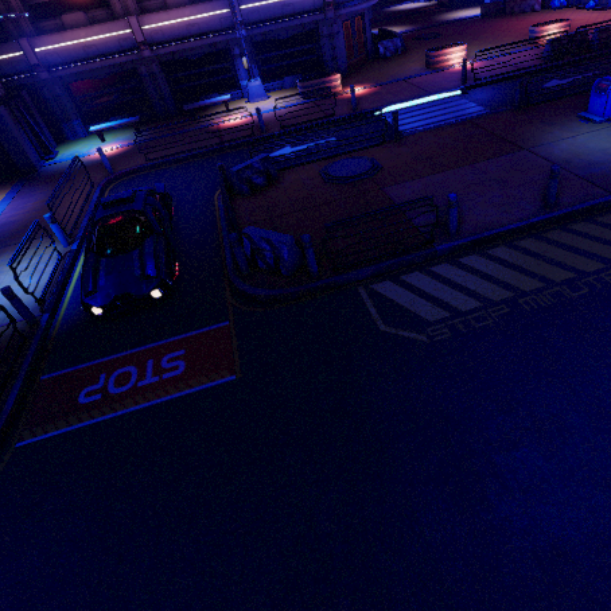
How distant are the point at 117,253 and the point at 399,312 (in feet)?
22.5

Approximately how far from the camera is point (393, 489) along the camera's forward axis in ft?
19.9

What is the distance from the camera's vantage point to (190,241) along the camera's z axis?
531 inches

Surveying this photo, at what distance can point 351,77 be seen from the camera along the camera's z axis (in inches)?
1000

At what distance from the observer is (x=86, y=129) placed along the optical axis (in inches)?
1008

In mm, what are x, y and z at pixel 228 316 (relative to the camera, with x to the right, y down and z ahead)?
(-1728, 289, 10144)

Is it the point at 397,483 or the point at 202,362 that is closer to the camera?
the point at 397,483

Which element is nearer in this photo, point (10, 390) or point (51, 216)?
point (10, 390)

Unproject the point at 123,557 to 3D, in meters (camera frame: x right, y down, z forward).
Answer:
(-2.54, 3.58, 6.24)

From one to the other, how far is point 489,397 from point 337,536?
3286 mm

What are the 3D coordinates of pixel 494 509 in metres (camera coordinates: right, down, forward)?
(2.57, 2.77, 5.50)

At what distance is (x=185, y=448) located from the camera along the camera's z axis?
7485mm

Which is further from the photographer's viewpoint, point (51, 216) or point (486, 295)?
point (51, 216)

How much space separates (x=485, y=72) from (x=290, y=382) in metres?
20.9

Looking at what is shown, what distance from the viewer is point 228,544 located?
19.8ft

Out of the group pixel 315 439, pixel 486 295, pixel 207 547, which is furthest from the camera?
pixel 486 295

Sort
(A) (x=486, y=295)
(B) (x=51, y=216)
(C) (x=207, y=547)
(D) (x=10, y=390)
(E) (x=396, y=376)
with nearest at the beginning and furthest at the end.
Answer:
(C) (x=207, y=547), (E) (x=396, y=376), (A) (x=486, y=295), (D) (x=10, y=390), (B) (x=51, y=216)

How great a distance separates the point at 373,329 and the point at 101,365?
19.4 ft

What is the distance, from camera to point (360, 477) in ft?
20.8

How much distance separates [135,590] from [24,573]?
5.89ft

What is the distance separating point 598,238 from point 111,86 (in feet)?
82.6

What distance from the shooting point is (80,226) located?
1553cm

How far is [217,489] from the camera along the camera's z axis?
674cm
